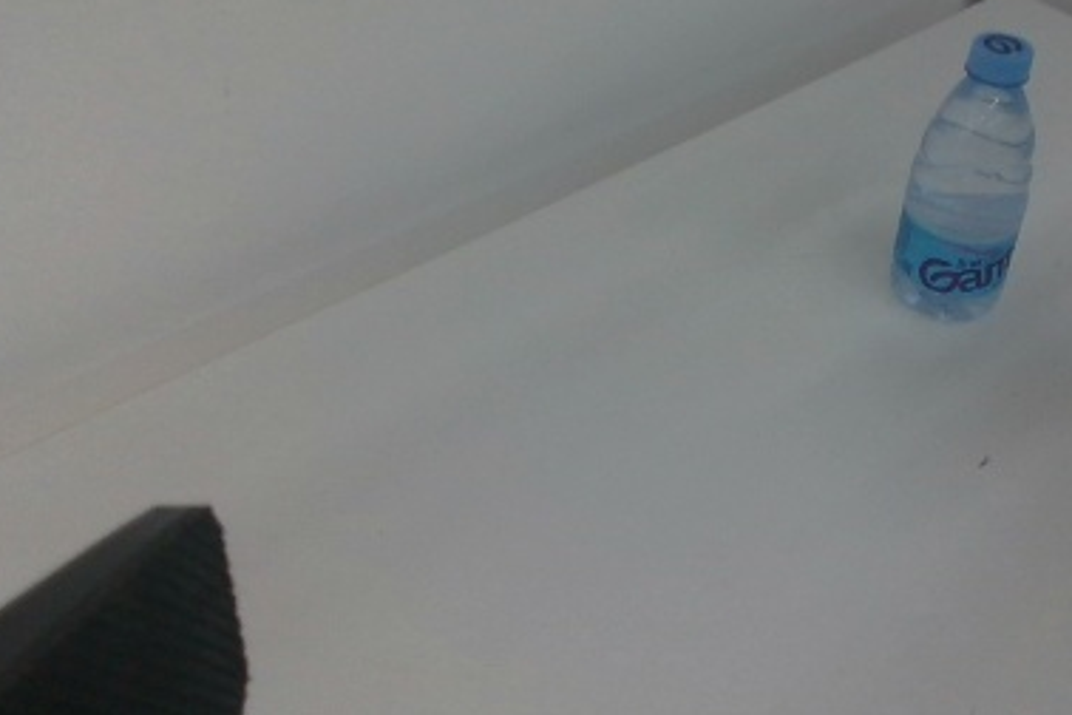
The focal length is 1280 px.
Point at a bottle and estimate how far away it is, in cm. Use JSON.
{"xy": [974, 165], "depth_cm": 65.5}
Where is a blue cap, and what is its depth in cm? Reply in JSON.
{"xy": [999, 63], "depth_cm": 63.3}
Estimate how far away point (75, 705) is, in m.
0.091
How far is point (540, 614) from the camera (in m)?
0.557
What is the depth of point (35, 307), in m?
0.629
